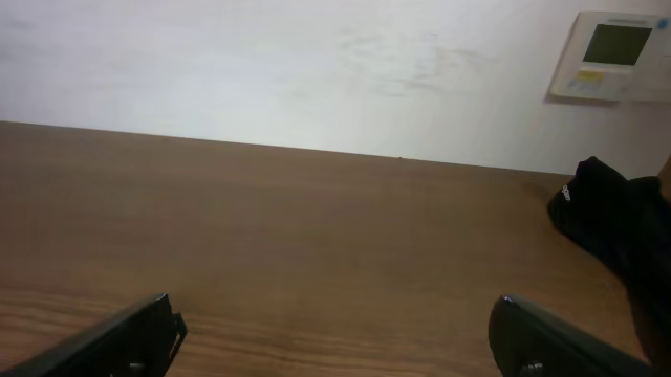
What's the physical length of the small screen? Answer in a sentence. It measures roughly 8.0cm.
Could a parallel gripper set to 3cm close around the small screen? no
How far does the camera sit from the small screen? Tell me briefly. Maybe 52.2cm.
